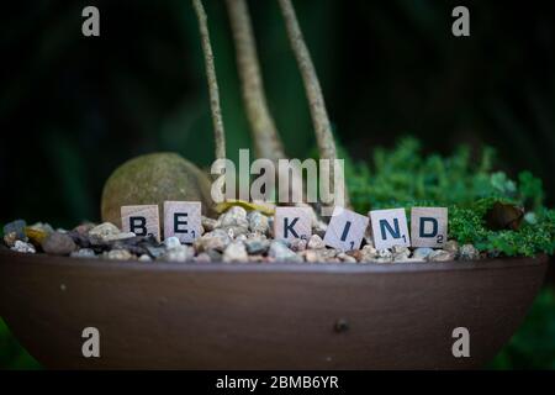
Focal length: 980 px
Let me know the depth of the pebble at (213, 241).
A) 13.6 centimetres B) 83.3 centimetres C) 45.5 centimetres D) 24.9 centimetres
C
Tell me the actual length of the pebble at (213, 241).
1.8 centimetres.
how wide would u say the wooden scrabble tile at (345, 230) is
1.9 centimetres.
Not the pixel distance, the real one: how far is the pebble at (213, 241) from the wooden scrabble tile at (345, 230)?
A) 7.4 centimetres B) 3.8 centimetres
A
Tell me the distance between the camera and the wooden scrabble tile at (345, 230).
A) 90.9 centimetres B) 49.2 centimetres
B
